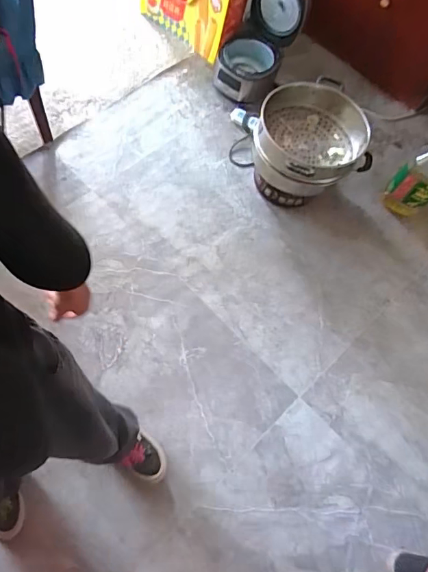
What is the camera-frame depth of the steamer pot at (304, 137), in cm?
154.8
